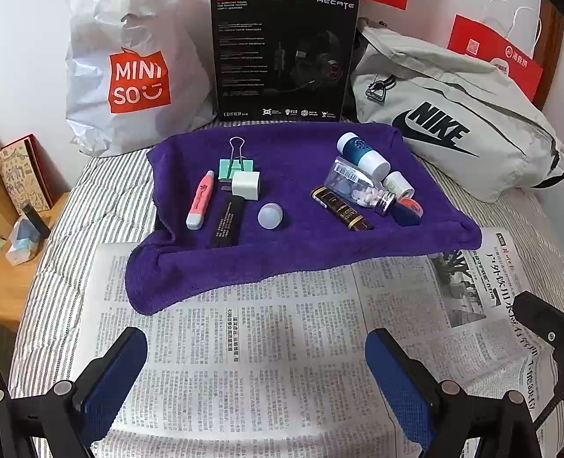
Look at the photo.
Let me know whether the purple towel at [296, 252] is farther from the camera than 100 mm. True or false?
true

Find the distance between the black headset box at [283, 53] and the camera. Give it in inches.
13.7 in

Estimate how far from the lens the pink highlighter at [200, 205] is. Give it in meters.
0.284 m

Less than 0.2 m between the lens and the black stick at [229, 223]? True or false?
false

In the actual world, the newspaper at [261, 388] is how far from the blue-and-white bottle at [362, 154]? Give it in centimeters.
29.3 cm

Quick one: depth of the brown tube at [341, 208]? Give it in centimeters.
29.6 cm

